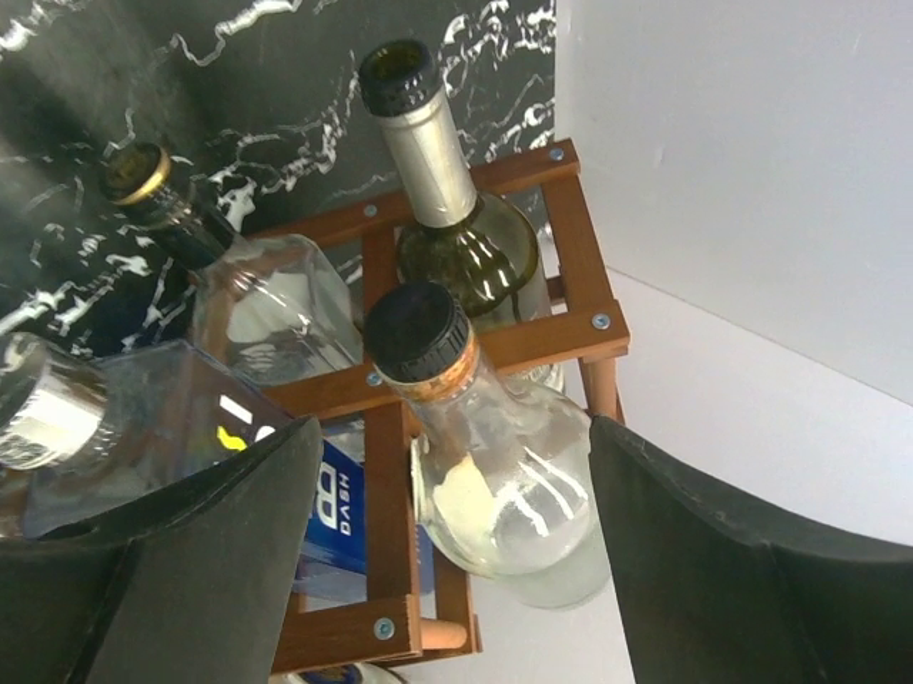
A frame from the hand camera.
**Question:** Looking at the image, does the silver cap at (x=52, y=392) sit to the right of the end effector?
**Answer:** No

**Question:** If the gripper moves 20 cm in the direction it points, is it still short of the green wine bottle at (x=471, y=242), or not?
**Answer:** No

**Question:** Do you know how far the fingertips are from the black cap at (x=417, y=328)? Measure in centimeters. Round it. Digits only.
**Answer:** 3

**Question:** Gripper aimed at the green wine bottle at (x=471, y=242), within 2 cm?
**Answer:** No

